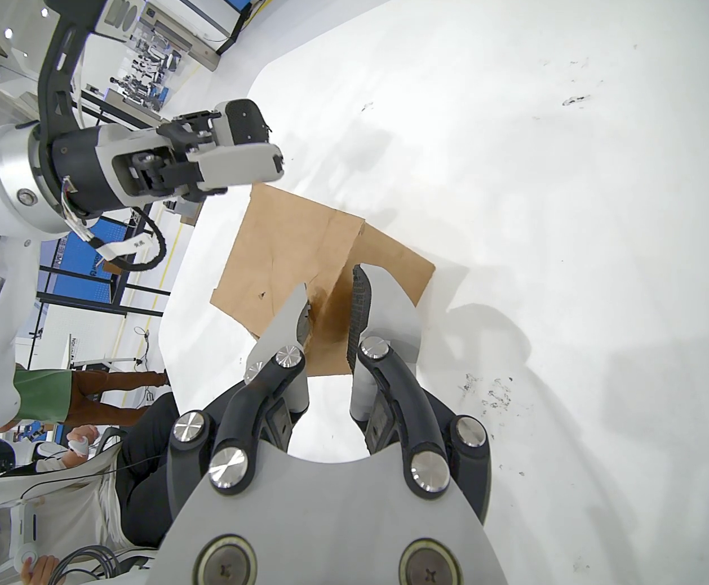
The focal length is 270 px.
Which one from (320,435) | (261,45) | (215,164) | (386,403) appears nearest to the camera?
(386,403)

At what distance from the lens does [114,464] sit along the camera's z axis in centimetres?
87.2

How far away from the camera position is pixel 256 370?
3.30 inches

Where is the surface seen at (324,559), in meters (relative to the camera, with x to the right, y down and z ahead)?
(-0.005, 0.047, 0.046)

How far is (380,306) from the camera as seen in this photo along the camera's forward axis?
0.100 metres

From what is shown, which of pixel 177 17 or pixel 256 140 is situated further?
pixel 177 17

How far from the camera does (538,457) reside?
12.0 cm

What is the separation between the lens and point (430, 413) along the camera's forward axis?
7.1cm

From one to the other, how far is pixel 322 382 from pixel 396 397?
152 mm

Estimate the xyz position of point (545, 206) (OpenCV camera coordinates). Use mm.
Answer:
(99, -45, 138)

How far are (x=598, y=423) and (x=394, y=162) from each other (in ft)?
0.668

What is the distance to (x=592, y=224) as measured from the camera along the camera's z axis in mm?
124

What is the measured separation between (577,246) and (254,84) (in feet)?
1.924

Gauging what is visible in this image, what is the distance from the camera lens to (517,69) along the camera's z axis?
0.161 m

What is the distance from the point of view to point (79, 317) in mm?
2818

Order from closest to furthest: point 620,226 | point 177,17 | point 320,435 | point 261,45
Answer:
1. point 620,226
2. point 320,435
3. point 261,45
4. point 177,17

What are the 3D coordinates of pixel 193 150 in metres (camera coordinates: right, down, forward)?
(-0.093, -0.080, 0.144)

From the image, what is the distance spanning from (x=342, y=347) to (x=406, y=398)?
0.067m

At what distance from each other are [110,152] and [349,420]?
0.741 feet

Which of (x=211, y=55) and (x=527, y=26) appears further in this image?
(x=211, y=55)

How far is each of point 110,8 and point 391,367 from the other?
234 mm

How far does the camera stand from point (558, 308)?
127 millimetres

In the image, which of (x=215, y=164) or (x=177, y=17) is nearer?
(x=215, y=164)
